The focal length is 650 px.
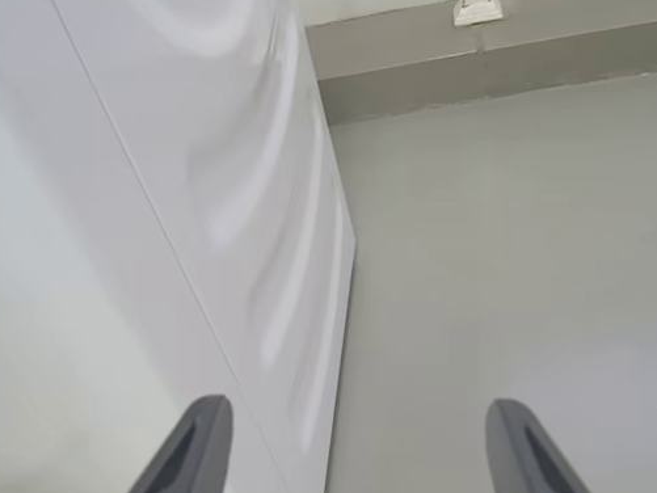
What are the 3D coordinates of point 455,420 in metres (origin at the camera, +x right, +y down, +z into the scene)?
(0.103, 0.140, 0.503)

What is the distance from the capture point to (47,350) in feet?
0.862

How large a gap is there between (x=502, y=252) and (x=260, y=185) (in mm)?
327

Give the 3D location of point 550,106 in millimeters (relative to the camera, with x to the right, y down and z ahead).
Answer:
(286, -178, 834)

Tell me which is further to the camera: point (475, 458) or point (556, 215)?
point (556, 215)

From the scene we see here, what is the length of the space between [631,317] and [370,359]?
228 mm

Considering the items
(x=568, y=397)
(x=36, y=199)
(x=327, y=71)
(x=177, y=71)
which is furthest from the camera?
(x=327, y=71)

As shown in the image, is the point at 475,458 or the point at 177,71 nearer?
the point at 177,71

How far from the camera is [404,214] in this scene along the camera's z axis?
736mm

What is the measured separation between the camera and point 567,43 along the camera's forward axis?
84.5 centimetres

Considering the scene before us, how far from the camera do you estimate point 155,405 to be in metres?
0.279

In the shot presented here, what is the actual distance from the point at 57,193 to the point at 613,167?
25.24 inches

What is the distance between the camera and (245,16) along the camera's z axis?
42.2cm

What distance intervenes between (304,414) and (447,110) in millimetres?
567

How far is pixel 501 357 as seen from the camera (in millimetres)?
541

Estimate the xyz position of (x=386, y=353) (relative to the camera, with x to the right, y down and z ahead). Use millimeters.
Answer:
(54, 98, 577)

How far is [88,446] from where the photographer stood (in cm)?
30.4

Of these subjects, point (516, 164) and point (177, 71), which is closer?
point (177, 71)

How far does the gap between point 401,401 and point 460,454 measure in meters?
0.074

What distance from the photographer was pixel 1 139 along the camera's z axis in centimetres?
20.3

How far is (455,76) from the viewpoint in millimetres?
881

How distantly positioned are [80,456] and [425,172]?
570mm

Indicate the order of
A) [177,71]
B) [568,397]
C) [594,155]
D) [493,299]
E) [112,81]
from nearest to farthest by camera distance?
1. [112,81]
2. [177,71]
3. [568,397]
4. [493,299]
5. [594,155]
